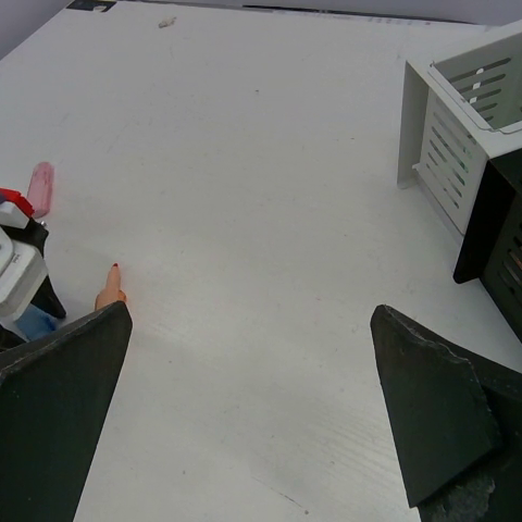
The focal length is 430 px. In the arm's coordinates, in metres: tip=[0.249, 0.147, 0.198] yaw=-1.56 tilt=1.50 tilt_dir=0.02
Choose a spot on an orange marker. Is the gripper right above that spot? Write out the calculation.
Orange marker: at (111, 293)
Going straight down, the gripper lands at: (314, 439)
Gap right in the picture ≈ -0.176 m
Gap up in the picture ≈ 0.131 m
Picture right, in the arm's axes = (cos(yaw), sin(yaw)) = (cos(-1.56), sin(-1.56)) = (0.011, -1.000)
Picture up, in the arm's axes = (-sin(yaw), cos(yaw)) = (1.000, 0.011)
Move = gap right × picture right + gap up × picture up = -0.176 × (0.011, -1.000) + 0.131 × (1.000, 0.011) = (0.129, 0.177) m
Target = tip + move = (0.249, 0.147) + (0.129, 0.177) = (0.378, 0.324) m
Length of the move = √(0.129² + 0.177²) = 0.219 m
Lined up (within 0.02 m)? 0.219 ≥ 0.02, so no
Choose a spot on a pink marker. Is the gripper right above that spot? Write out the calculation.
Pink marker: at (39, 195)
Going straight down, the gripper lands at: (314, 439)
Gap right in the picture ≈ -0.296 m
Gap up in the picture ≈ 0.273 m
Picture right, in the arm's axes = (cos(yaw), sin(yaw)) = (cos(-1.56), sin(-1.56)) = (0.011, -1.000)
Picture up, in the arm's axes = (-sin(yaw), cos(yaw)) = (1.000, 0.011)
Move = gap right × picture right + gap up × picture up = -0.296 × (0.011, -1.000) + 0.273 × (1.000, 0.011) = (0.270, 0.299) m
Target = tip + move = (0.249, 0.147) + (0.270, 0.299) = (0.519, 0.446) m
Length of the move = √(0.270² + 0.299²) = 0.403 m
Lined up (within 0.02 m)? 0.403 ≥ 0.02, so no
